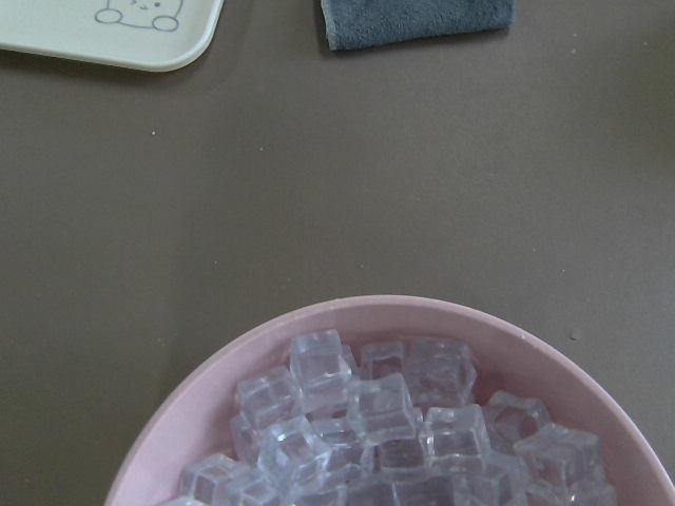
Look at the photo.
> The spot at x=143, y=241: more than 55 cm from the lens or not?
No
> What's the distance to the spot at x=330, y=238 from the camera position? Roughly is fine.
I'd estimate 29 cm.
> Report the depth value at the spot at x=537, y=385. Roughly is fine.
20 cm or so.
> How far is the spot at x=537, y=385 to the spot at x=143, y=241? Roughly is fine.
I get 23 cm.
